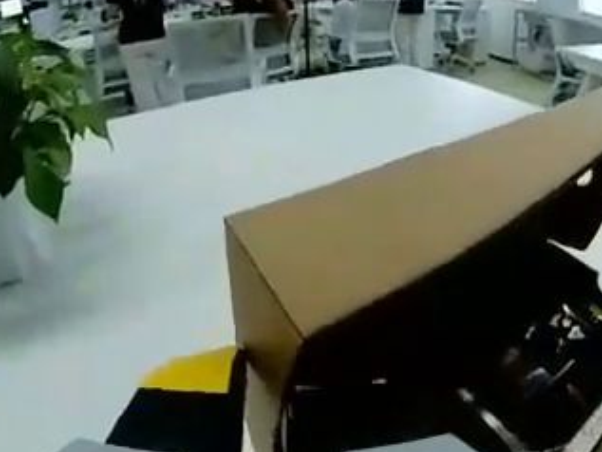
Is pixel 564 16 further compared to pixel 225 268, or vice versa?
pixel 564 16

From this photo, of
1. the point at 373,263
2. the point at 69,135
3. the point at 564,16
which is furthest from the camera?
the point at 564,16

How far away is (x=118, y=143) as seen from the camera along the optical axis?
0.766 m

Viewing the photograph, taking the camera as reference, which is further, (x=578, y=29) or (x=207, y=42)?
(x=578, y=29)

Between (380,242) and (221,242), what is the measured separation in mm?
413

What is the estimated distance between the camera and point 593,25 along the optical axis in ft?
10.645

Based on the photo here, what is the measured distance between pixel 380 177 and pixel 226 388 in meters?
0.070

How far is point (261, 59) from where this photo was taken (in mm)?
2336

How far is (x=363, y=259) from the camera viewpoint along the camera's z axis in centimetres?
8.8

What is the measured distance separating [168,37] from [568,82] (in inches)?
95.88

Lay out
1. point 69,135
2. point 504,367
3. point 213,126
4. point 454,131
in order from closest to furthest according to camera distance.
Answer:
point 504,367 → point 69,135 → point 454,131 → point 213,126

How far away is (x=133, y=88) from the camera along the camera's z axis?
2.527 m

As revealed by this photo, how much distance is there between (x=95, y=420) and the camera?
27.9cm

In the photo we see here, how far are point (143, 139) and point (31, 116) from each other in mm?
405

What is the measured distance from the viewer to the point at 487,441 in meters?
0.210

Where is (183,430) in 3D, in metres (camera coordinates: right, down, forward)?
(-0.022, 0.042, 0.071)

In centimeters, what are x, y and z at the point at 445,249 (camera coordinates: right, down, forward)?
(3.3, 0.6, 8.9)

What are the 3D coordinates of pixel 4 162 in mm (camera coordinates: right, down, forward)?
(-295, -54, 318)

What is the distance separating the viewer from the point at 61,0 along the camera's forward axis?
4731mm

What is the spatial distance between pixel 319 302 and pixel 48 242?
526 millimetres

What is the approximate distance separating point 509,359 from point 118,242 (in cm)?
45.9

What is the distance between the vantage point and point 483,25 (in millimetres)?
4424
